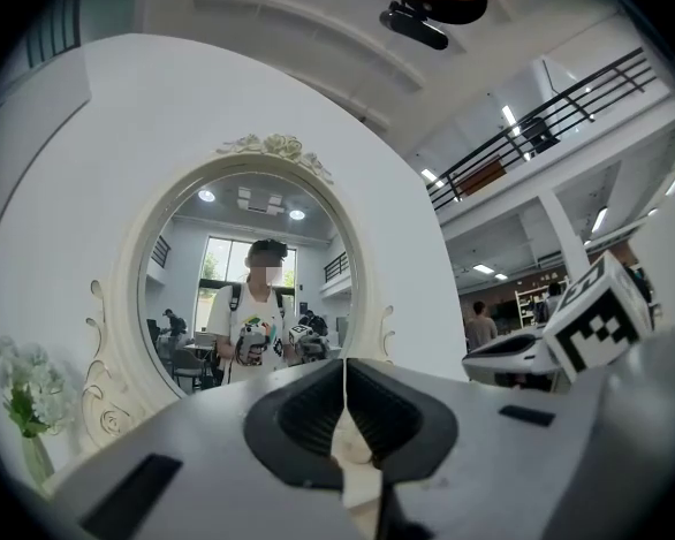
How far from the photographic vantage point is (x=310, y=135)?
49.4 cm

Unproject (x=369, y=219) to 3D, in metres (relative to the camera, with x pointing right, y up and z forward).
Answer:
(0.093, 0.151, 0.494)

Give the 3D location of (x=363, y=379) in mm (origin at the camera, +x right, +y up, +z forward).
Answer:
(14, -60, 83)

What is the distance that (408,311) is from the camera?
46.0 cm

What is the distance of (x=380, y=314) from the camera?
38.5cm

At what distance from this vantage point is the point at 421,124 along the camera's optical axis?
316.9 centimetres

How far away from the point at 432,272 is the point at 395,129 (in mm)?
5006

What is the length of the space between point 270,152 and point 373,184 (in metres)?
0.380

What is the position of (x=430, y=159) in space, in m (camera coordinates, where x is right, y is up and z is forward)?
(2.406, 2.916, 3.729)

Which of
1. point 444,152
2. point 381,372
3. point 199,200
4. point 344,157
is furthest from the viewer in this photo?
point 444,152

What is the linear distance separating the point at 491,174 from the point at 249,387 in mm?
3870

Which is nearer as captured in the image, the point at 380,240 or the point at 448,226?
the point at 380,240

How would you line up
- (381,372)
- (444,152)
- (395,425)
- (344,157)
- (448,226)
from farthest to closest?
(444,152) > (448,226) > (344,157) > (381,372) > (395,425)

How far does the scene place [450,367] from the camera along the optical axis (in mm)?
527

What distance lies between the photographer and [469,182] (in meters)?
2.538

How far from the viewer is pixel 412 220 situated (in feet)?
2.281

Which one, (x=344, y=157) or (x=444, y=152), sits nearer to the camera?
(x=344, y=157)

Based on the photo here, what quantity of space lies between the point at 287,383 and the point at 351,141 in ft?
2.824

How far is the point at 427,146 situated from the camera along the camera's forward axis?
3.447m

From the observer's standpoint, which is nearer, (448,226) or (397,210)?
(397,210)

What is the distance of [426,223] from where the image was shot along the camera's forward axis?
796mm

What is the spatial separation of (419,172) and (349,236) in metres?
5.050

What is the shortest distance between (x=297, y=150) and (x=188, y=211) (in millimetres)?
299
